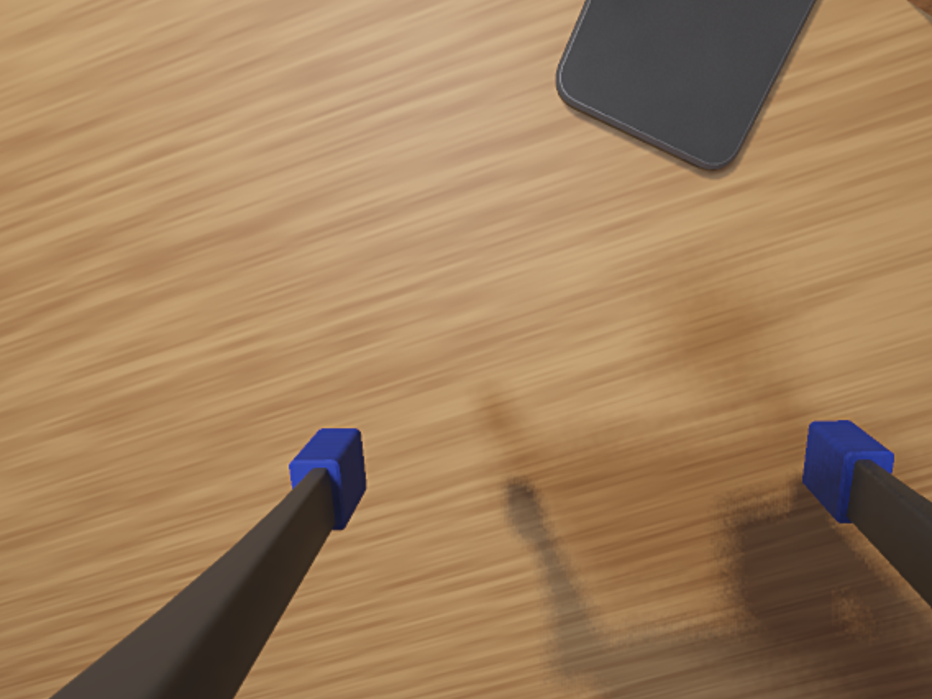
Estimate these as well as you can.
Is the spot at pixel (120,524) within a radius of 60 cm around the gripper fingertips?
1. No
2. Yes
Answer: 2. Yes
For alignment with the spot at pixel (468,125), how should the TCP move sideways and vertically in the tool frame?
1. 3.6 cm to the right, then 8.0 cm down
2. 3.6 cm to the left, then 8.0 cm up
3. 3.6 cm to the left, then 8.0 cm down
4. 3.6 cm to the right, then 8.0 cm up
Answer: 2. 3.6 cm to the left, then 8.0 cm up
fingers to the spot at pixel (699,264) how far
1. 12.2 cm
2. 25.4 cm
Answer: 1. 12.2 cm
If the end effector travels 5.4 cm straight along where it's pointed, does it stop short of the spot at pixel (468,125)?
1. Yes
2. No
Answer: 1. Yes
